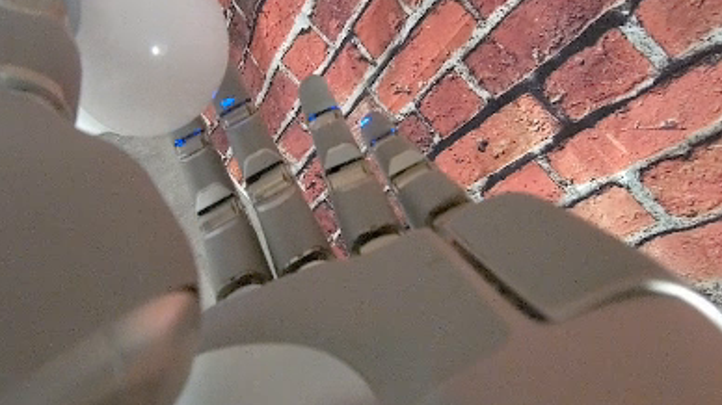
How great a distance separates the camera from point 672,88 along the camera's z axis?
0.418 m

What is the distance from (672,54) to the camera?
404mm

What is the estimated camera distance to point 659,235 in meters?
0.505

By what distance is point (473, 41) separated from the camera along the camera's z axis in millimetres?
488

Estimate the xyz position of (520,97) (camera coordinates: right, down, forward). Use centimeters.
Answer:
(17.2, -11.0, 49.4)

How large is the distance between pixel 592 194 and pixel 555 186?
1.40 inches

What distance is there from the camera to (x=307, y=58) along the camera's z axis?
641 millimetres

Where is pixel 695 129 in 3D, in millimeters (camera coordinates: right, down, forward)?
(297, -65, 433)

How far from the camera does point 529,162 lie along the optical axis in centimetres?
53.3

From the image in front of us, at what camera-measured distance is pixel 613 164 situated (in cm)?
48.6

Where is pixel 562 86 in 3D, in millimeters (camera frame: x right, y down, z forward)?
(204, -113, 465)

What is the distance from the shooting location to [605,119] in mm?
460

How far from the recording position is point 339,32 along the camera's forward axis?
593 millimetres

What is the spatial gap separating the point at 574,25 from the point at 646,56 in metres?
0.064
